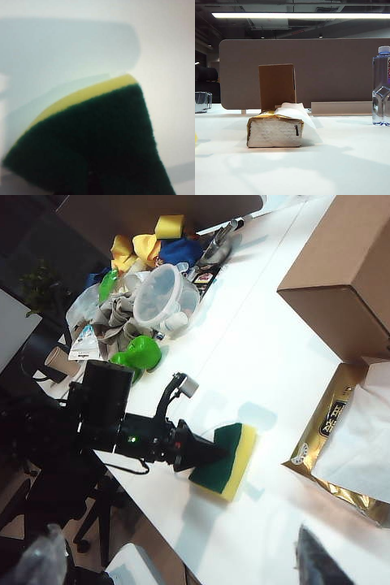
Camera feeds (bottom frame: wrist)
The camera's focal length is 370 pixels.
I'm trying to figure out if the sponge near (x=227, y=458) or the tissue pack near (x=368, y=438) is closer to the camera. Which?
tissue pack

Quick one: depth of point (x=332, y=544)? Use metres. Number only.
0.362

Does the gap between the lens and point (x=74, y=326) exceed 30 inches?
yes

